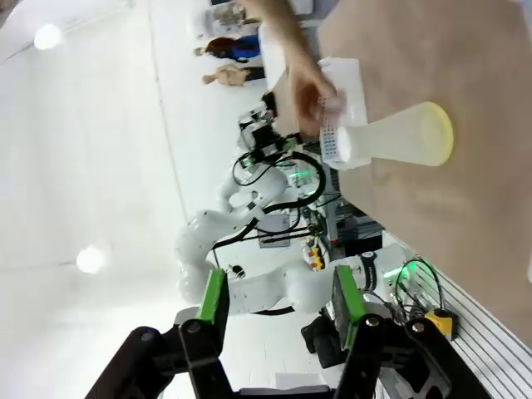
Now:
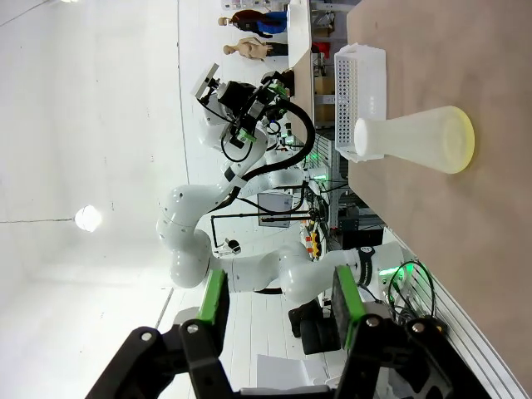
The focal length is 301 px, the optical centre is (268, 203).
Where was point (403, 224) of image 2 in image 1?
[398, 223]
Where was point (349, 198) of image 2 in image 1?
[345, 209]
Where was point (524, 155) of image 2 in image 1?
[500, 135]
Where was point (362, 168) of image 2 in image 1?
[352, 175]
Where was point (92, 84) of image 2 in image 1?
[78, 128]
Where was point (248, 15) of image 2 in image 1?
[222, 42]
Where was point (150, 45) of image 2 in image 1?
[131, 83]
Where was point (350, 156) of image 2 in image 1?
[339, 166]
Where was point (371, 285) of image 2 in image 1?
[378, 289]
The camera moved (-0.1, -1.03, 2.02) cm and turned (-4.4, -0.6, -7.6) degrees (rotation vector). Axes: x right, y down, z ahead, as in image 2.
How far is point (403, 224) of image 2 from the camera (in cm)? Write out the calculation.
Same point in image 1: (398, 223)
Lens distortion: too large to triangulate
Depth by eye ≈ 60.8 cm
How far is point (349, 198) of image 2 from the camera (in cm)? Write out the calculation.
Same point in image 1: (345, 209)
Lens distortion: small
Without the rotation = (345, 209) rotated by (4.4, 0.6, 7.6) degrees = (348, 196)
Disparity in y = 196 − 198 = -2 px, too small to triangulate
Depth by eye ≈ 216.7 cm
